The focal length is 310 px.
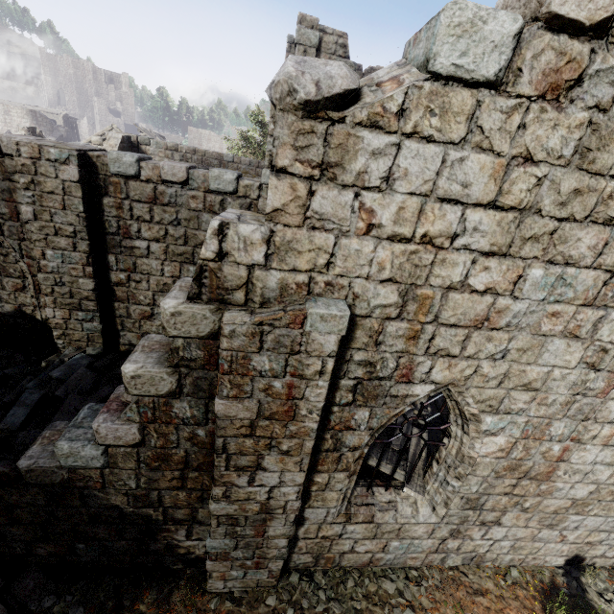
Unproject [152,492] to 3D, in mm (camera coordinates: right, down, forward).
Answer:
(-2403, 2879, 4762)

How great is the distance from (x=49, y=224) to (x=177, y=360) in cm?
630

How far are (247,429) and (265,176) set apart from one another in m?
5.59

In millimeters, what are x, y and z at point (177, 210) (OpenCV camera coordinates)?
(-3213, -2401, 7645)

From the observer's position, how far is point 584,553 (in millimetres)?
6684

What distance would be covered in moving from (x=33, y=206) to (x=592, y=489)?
13.0 metres

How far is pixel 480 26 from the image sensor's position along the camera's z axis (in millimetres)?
2434

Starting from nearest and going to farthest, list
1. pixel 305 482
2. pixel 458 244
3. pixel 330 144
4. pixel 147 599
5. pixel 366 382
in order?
1. pixel 330 144
2. pixel 458 244
3. pixel 366 382
4. pixel 305 482
5. pixel 147 599

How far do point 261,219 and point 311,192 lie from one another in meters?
0.71

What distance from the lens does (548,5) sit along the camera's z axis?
2.44m

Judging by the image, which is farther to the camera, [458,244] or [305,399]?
[305,399]

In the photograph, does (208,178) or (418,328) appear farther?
(208,178)

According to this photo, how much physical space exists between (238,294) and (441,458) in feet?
15.7

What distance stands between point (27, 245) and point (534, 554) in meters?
13.9

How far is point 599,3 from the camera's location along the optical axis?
244cm

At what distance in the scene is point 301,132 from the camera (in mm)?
2721

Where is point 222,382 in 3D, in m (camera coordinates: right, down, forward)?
(-0.97, 0.86, 3.49)

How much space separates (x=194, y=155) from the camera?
1966 cm

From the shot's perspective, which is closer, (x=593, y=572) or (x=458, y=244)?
(x=458, y=244)

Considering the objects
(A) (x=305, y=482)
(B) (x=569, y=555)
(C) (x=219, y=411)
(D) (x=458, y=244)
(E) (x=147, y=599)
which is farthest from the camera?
(B) (x=569, y=555)

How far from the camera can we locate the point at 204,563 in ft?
19.1

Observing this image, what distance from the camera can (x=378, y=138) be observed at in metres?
2.79

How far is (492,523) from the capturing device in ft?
19.6
